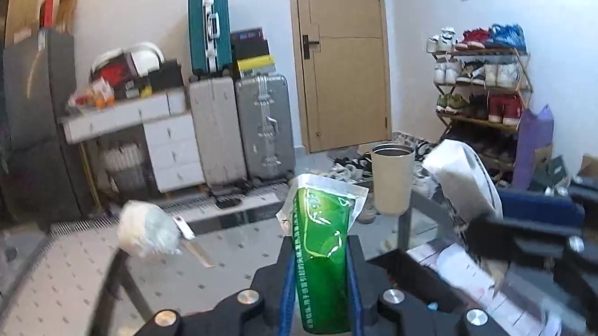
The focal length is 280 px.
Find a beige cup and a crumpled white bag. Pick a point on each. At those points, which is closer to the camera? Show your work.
Beige cup: at (391, 180), depth ≈ 48.8 cm
Crumpled white bag: at (148, 228), depth ≈ 39.5 cm
Comparison: 39.5 < 48.8
Answer: crumpled white bag
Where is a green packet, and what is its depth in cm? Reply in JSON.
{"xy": [323, 256], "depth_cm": 10.6}
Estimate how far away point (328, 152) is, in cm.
245.1
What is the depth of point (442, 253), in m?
0.39
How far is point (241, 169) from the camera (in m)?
1.79
